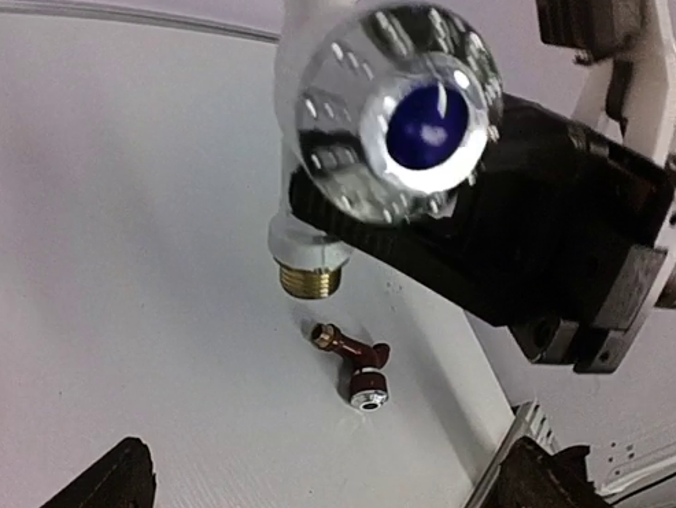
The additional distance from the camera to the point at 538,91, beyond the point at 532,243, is 48.8 cm.
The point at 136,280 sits 35.5 cm from the camera.
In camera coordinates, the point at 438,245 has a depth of 13.8 cm.
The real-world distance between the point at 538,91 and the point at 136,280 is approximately 58.9 cm.
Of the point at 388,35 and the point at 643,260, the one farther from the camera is the point at 643,260.
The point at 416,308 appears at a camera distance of 62.6 cm.
